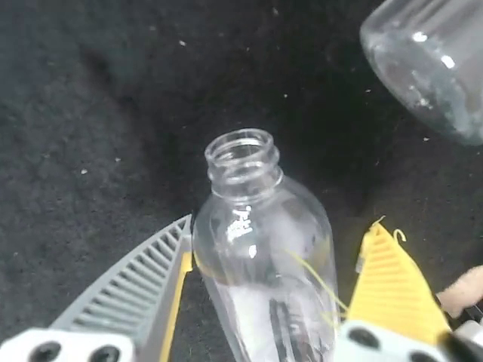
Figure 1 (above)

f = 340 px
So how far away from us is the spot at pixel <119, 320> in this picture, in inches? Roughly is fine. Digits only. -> 3
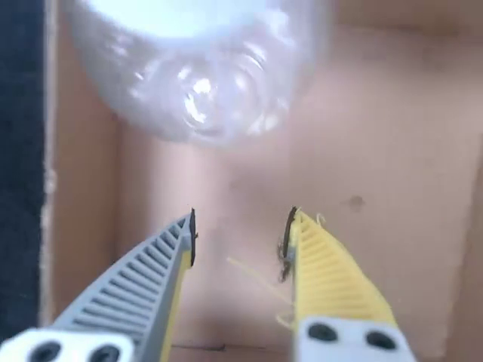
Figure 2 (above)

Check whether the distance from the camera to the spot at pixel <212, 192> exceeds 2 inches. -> yes
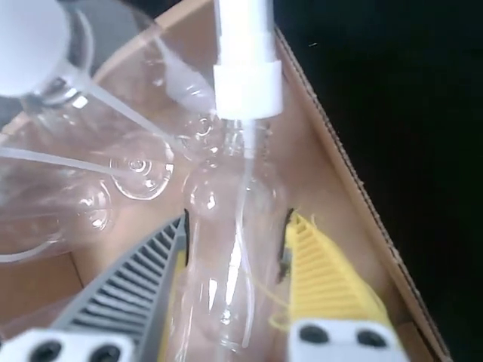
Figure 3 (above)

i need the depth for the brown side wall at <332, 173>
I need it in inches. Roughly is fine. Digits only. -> 6
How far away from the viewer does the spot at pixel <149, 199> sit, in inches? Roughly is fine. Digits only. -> 7
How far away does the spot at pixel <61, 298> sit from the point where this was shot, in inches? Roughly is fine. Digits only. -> 7
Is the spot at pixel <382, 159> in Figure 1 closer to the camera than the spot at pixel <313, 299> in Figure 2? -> no
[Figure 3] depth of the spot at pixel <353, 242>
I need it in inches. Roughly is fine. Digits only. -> 6
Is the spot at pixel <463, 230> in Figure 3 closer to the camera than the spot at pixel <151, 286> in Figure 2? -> no
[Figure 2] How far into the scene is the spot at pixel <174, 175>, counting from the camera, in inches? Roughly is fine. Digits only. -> 6
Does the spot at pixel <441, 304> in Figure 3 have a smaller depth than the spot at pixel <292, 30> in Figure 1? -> no
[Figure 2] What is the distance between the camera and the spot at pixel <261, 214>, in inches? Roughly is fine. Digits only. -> 6
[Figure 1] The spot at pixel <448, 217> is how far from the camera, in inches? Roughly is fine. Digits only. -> 6
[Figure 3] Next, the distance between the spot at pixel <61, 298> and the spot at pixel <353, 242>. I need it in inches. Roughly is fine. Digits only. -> 6
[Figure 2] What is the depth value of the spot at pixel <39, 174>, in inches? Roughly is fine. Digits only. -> 6
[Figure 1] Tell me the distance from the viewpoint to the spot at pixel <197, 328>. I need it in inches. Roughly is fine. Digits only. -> 6
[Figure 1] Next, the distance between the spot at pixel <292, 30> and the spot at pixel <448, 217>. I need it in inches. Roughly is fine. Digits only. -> 4
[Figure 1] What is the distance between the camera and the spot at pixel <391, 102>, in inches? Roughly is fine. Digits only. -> 4
